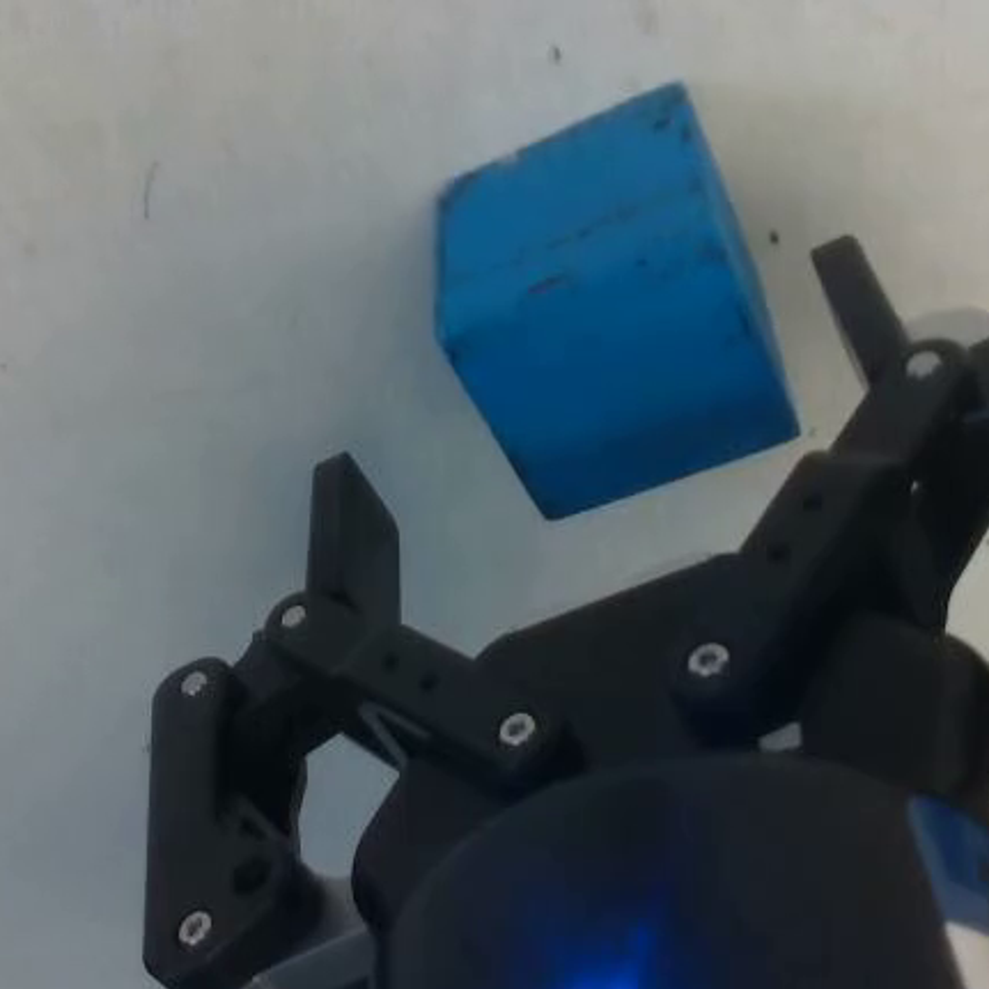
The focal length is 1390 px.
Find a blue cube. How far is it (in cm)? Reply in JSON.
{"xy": [616, 299], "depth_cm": 22.8}
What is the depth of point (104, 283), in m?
0.29
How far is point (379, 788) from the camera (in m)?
0.40
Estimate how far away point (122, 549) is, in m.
0.34
